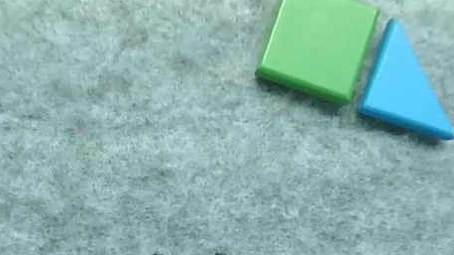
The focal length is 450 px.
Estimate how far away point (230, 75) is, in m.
0.17
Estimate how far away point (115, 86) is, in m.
0.17
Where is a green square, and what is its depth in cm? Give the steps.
Position in the image: (314, 52)
Endpoints: (272, 27), (364, 57)
Apparent span = √((364 - 272)² + (57 - 27)²) = 97 px
Real span ≈ 3.5 cm
Depth = focal length · real span / apparent span = 450 · 3.5 / 97 = 16.2 cm
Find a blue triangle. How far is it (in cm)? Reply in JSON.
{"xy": [399, 98], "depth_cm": 16.3}
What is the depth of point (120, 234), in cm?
16.4
